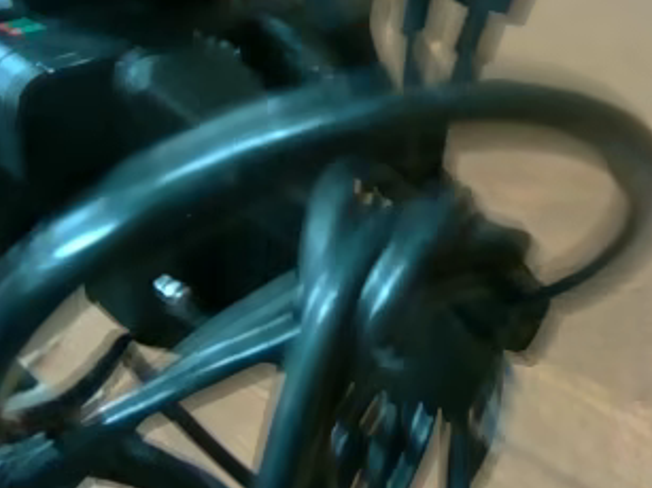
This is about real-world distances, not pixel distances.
Prompt: Please determine how far apart pixel (621,376) and pixel (136,281) are.
Response: Somewhere around 0.468 m.

Prompt: whats closer to the camera pixel (621,376) or pixel (9,172)
Response: Pixel (9,172).

Prompt: Depth estimate for pixel (485,291), please.
Response: Maybe 0.112 m.

Prompt: Give me the depth of pixel (136,281).
Response: The camera is 0.139 m from pixel (136,281).

